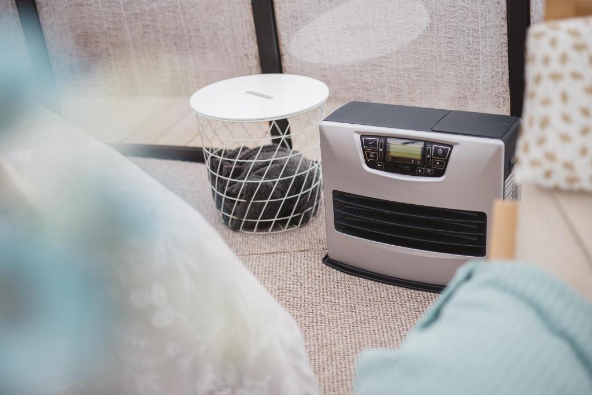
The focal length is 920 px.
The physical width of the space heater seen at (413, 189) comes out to 0.47 metres.
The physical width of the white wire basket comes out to 0.38 metres.
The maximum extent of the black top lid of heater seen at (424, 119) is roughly 0.45 metres.
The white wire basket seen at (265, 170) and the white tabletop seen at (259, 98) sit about 0.21 metres from each other.
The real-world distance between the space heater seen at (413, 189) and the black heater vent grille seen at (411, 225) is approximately 0.11 metres.
